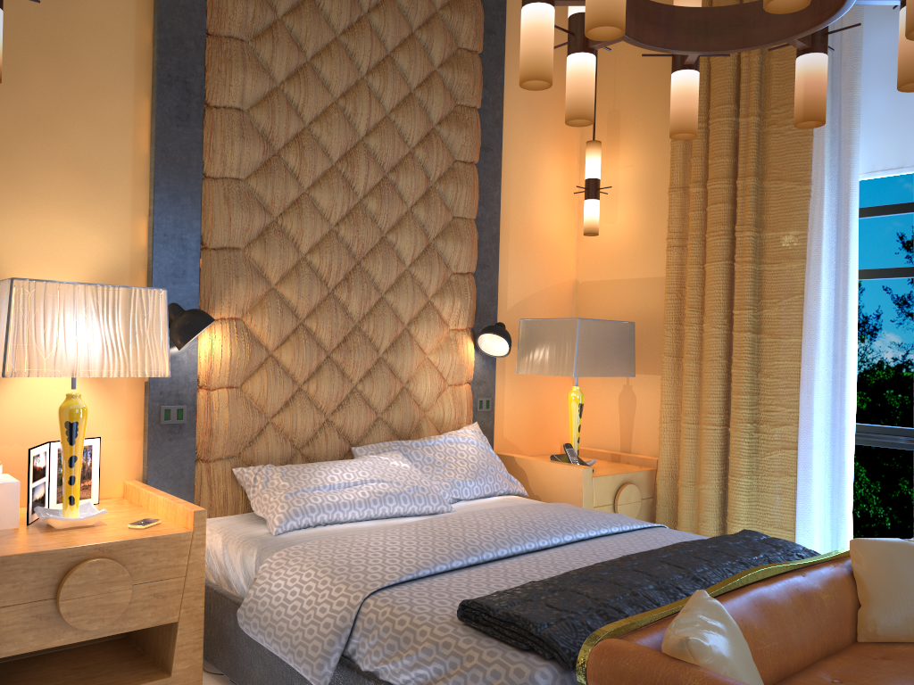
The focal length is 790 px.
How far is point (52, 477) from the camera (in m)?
2.77
